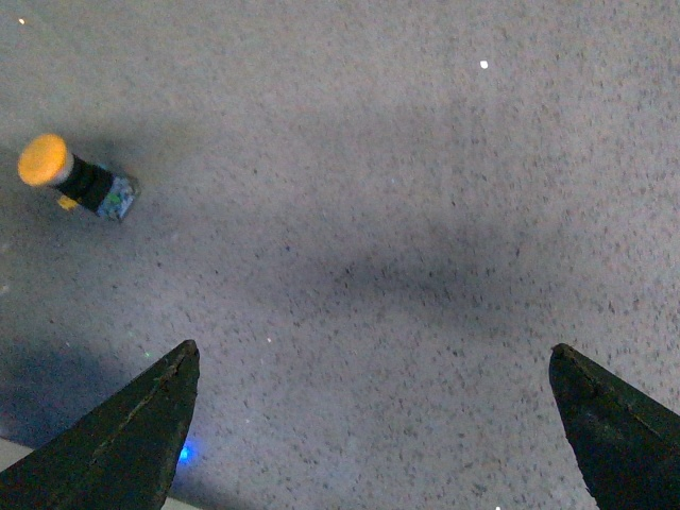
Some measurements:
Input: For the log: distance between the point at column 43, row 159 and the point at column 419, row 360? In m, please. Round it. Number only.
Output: 0.28
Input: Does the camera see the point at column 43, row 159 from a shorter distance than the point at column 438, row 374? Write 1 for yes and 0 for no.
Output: 0
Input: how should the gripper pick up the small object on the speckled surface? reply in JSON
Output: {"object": "small cylinder with orange end", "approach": "from above, after moving over to the upper left", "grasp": "close the fingers across the sides of the dark body", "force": "gentle", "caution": "it may roll if nudged"}
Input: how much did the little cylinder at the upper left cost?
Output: Can't tell its price from a photo.
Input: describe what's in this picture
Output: A small cylindrical object with an orange end and a dark body lies at the upper left of a grey speckled surface, with two black gripper fingers at the lower corners and a blue glow near the left one.
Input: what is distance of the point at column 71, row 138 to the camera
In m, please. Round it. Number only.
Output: 0.39
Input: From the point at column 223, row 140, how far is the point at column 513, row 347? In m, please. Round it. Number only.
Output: 0.26
